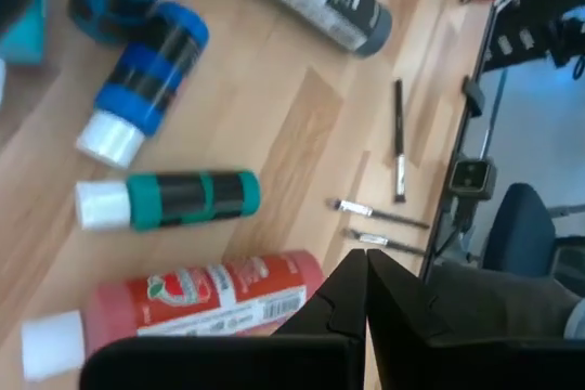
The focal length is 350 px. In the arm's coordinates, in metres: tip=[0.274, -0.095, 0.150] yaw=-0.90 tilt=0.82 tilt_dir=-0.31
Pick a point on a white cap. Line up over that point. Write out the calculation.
White cap: pixel (52, 336)
Spot straight below the gripper: (190, 240)
Error right in the picture ≈ -0.072 m
Error up in the picture ≈ -0.041 m
Picture right, in the arm's axes = (cos(yaw), sin(yaw)) = (cos(-0.90), sin(-0.90)) = (0.622, -0.783)
Picture up, in the arm's axes = (-sin(yaw), cos(yaw)) = (0.783, 0.622)
Move = error right · picture right + error up · picture up = -0.072 · (0.622, -0.783) + (-0.041) · (0.783, 0.622) = (-0.077, 0.031) m
Target = tip + move = (0.274, -0.095) + (-0.077, 0.031) = (0.197, -0.064) m
Distance to move = √((-0.077)² + 0.031²) = 0.083 m
Lined up before the move (within 0.02 m)? 0.083 ≥ 0.02, so no
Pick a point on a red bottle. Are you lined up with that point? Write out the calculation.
Red bottle: pixel (223, 299)
Spot straight below the gripper: (190, 240)
Error right in the picture ≈ 0.004 m
Error up in the picture ≈ -0.032 m
Picture right, in the arm's axes = (cos(yaw), sin(yaw)) = (cos(-0.90), sin(-0.90)) = (0.622, -0.783)
Picture up, in the arm's axes = (-sin(yaw), cos(yaw)) = (0.783, 0.622)
Move = error right · picture right + error up · picture up = 0.004 · (0.622, -0.783) + (-0.032) · (0.783, 0.622) = (-0.023, -0.023) m
Target = tip + move = (0.274, -0.095) + (-0.023, -0.023) = (0.251, -0.118) m
Distance to move = √((-0.023)² + (-0.023)²) = 0.033 m
Lined up (within 0.02 m)? 0.033 ≥ 0.02, so no
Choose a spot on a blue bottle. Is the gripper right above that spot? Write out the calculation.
Blue bottle: pixel (166, 47)
Spot straight below the gripper: (190, 240)
Error right in the picture ≈ -0.029 m
Error up in the picture ≈ 0.110 m
Picture right, in the arm's axes = (cos(yaw), sin(yaw)) = (cos(-0.90), sin(-0.90)) = (0.622, -0.783)
Picture up, in the arm's axes = (-sin(yaw), cos(yaw)) = (0.783, 0.622)
Move = error right · picture right + error up · picture up = -0.029 · (0.622, -0.783) + 0.110 · (0.783, 0.622) = (0.068, 0.091) m
Target = tip + move = (0.274, -0.095) + (0.068, 0.091) = (0.342, -0.004) m
Distance to move = √(0.068² + 0.091²) = 0.114 m
Lined up (within 0.02 m)? 0.114 ≥ 0.02, so no
